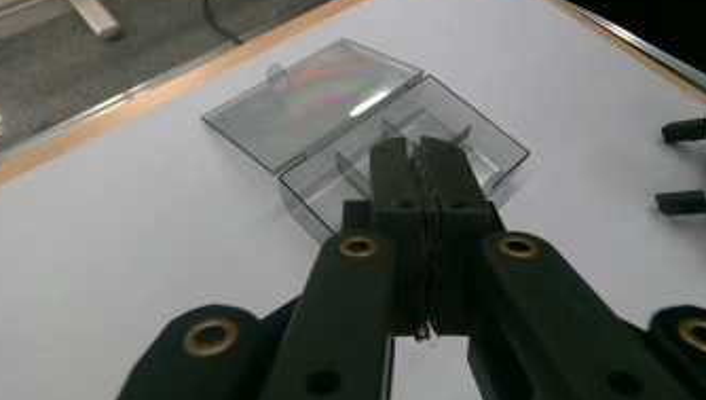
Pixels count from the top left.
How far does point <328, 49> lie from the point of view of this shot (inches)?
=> 19.7 inches
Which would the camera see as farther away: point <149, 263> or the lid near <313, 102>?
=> The lid near <313, 102>
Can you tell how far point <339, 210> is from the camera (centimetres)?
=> 40.0 centimetres
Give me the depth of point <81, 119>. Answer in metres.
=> 1.254 metres
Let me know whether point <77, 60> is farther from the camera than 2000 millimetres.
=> No
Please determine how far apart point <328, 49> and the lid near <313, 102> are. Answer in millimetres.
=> 95 millimetres
